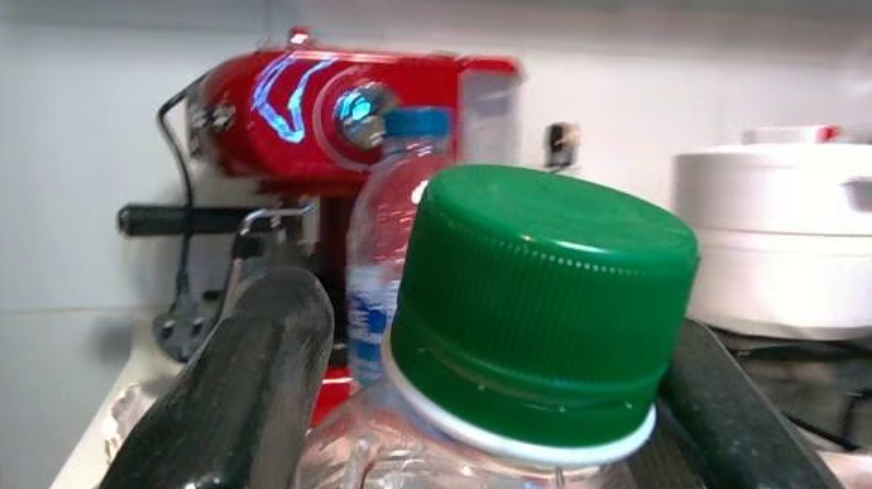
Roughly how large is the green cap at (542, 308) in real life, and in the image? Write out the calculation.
Actual size ≈ 2.9 cm
Opposite edges: (405, 273), (675, 343)
Size in pixels = sqrt((675 - 405)^2 + (343 - 273)^2) = 279 px
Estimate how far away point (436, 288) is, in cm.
6.3
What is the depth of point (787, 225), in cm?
53.7
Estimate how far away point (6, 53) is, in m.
0.542
